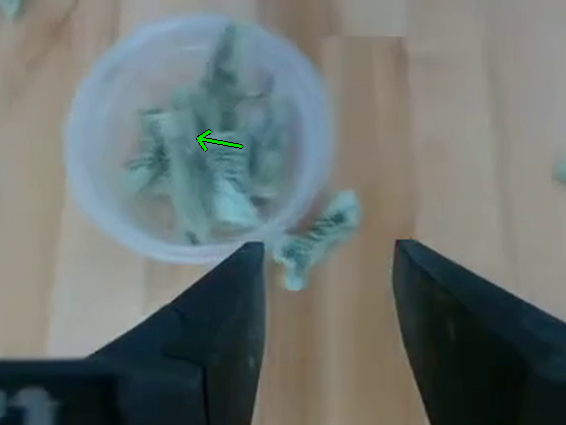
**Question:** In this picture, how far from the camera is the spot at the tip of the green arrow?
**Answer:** ~23.9 centimetres

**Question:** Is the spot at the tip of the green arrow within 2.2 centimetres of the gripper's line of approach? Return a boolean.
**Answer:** False

